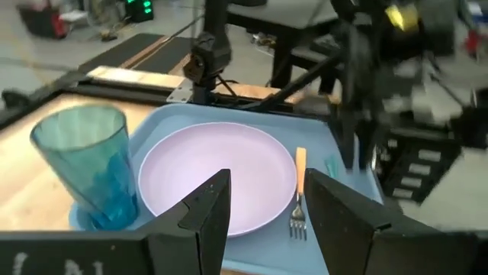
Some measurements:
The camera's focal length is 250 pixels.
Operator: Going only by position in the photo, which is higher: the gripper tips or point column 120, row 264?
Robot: the gripper tips
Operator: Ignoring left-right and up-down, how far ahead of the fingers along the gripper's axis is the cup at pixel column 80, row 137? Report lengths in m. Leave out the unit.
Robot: 0.183
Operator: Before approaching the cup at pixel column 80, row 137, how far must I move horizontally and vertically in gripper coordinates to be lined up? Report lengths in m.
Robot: left: 0.212, down: 0.043
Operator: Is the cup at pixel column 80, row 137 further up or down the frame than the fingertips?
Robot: up
